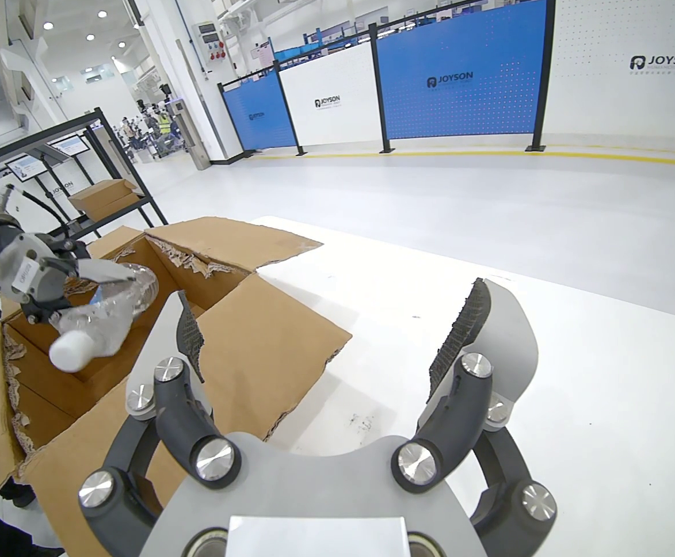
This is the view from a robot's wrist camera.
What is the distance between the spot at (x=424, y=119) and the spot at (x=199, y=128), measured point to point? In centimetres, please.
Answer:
320.0 cm
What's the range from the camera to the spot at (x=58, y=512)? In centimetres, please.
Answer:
14.9 cm
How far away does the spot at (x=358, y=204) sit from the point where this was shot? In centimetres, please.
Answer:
217.0 cm
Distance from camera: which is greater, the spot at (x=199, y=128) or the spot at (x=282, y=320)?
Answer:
the spot at (x=199, y=128)
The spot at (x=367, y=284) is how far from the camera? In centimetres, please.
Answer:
47.6 cm
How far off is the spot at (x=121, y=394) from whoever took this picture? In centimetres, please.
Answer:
20.3 cm
